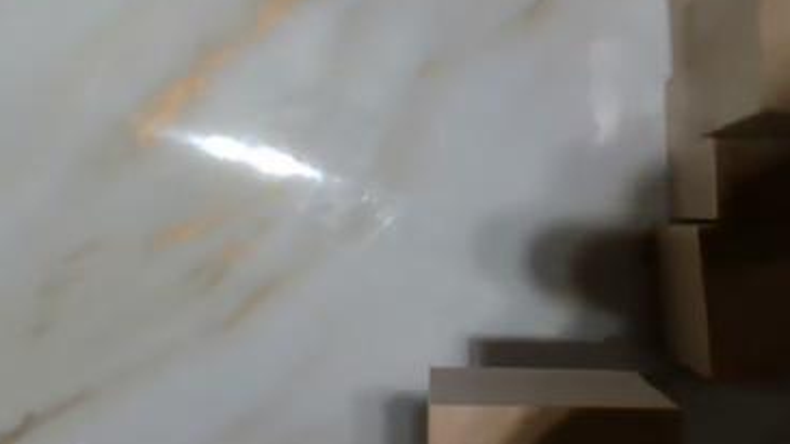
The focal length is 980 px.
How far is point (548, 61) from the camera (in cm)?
34.7
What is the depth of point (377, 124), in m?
0.349
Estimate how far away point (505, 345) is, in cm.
35.5
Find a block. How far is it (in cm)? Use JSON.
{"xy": [762, 282], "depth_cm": 30.0}
